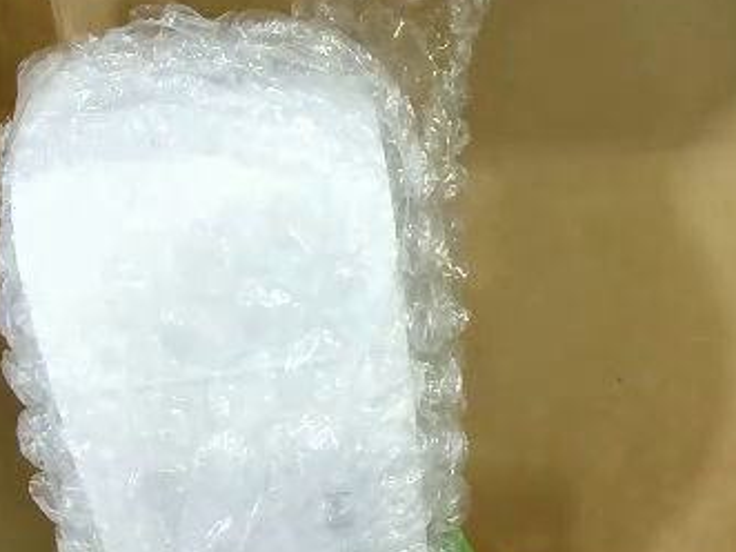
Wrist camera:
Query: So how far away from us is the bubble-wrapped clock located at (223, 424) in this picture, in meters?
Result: 0.098 m, roughly.
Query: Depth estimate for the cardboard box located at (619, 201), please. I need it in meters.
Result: The cardboard box located at (619, 201) sits about 0.175 m away.
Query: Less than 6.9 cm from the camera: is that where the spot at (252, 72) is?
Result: no
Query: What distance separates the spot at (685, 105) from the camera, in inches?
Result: Roughly 6.5 in.
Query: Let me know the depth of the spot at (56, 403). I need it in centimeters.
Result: Depth: 9.5 cm.
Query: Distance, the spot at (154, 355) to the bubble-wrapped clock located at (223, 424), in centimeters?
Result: Around 1.2 cm, point to point.
